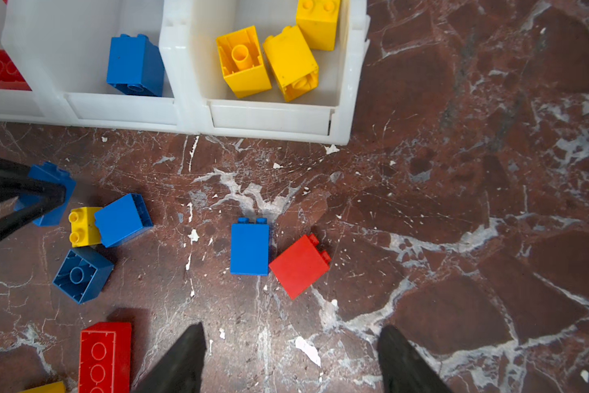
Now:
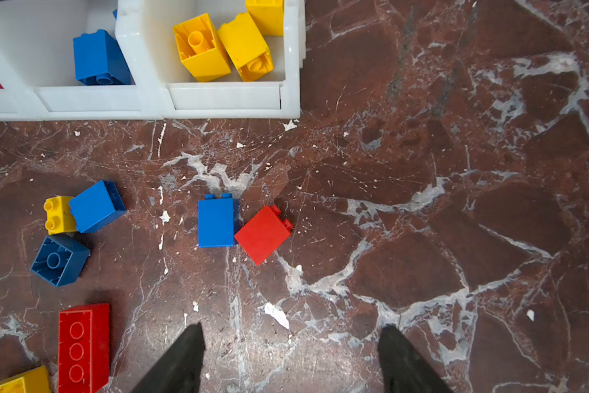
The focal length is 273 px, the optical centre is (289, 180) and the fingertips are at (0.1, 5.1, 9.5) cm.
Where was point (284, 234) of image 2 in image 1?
[322, 267]
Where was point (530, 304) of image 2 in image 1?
[585, 364]
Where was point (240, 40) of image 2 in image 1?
[287, 57]
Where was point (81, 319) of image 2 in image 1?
[104, 340]
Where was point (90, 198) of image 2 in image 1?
[117, 211]
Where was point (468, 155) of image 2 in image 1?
[526, 196]
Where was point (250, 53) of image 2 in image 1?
[297, 71]
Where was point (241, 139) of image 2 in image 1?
[278, 160]
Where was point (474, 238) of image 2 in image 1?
[527, 287]
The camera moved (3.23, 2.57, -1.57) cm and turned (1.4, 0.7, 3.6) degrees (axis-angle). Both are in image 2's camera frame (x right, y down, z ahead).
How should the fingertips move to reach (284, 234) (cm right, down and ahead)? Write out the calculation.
Same point in image 1: (322, 267)
Lens distortion: small
Without the rotation = (322, 267) rotated by (-1.4, -0.7, -3.6) degrees = (325, 272)
Shift in x = 325 - 284 = 41 px
Pixels from centre = 325 - 289 = 36 px
Depth = (focal length * move right - pixels from centre * move ahead) / shift = (273 * 3.23 - 36 * (-1.57)) / 41 = (881.79 - (-56.52)) / 41 = 938.31 / 41 = 22.9 cm
Right of the camera: about -0.4 cm
Down from the camera: about 4.2 cm
Offset = (right, down, depth) - fingertips = (-0.4, 4.2, 22.9) - (0.1, 5.1, 9.5) = (-0.5, -0.9, 13.4) cm
Is that point where the fingertips would close? no
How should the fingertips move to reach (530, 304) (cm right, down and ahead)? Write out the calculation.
Same point in image 1: (585, 364)
Lens distortion: small
Without the rotation = (585, 364) rotated by (-1.4, -0.7, -3.6) degrees = (594, 352)
Shift in x = 594 - 530 = 64 px
Pixels from centre = 594 - 289 = 305 px
Depth = (focal length * move right - pixels from centre * move ahead) / shift = (273 * 3.23 - 305 * (-1.57)) / 64 = (881.79 - (-478.85)) / 64 = 1360.64 / 64 = 21.3 cm
Right of the camera: about 18.9 cm
Down from the camera: about 9.0 cm
Offset = (right, down, depth) - fingertips = (18.9, 9.0, 21.3) - (0.1, 5.1, 9.5) = (18.8, 3.9, 11.8) cm
Is that point where the fingertips would close? no
